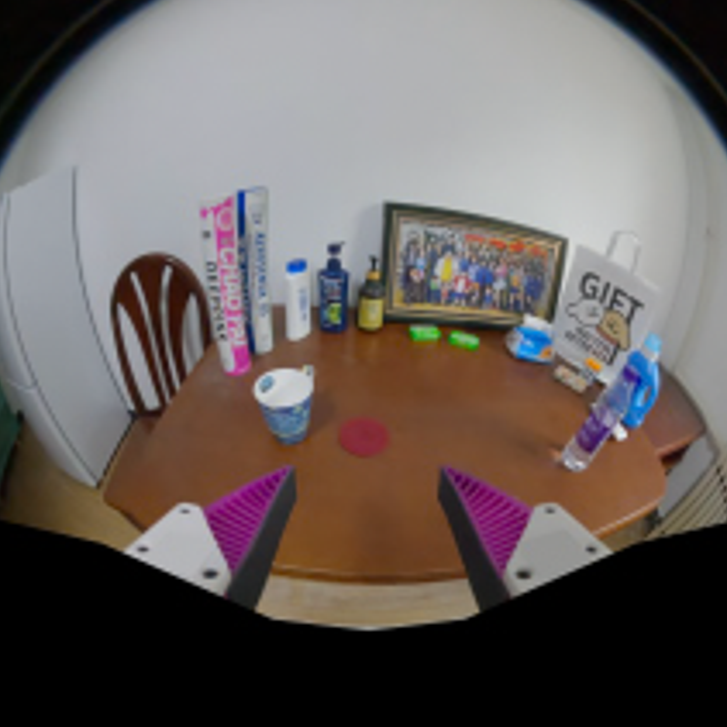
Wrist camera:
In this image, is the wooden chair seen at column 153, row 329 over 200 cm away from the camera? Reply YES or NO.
NO
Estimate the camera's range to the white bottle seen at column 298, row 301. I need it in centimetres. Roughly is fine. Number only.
71
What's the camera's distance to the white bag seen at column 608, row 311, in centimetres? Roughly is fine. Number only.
62
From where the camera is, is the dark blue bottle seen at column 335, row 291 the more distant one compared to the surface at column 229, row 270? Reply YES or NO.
YES
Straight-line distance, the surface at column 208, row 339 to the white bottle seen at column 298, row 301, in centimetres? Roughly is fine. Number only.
35
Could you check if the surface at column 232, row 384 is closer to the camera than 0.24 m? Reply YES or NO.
NO
